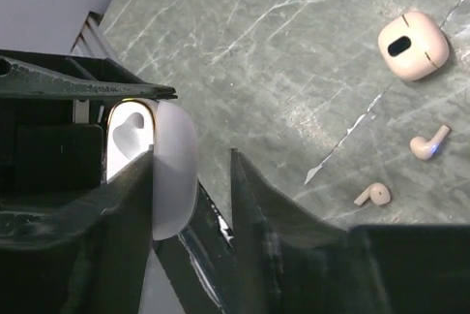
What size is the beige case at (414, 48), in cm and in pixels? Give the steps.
True size ≈ 5.2 cm
Opposite edges: (395, 19), (431, 72)
Size in the image = sqrt((431 - 395)^2 + (72 - 19)^2) = 64 px
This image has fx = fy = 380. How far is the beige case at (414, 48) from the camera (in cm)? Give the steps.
Depth = focal length * true size / size in the image = 380 * 5.2 / 64 = 30.9 cm
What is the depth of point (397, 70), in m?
0.306
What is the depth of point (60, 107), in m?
0.224
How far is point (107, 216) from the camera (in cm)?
8.2
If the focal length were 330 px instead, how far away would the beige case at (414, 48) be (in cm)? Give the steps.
Depth = focal length * true size / size in the image = 330 * 5.2 / 64 = 26.8 cm
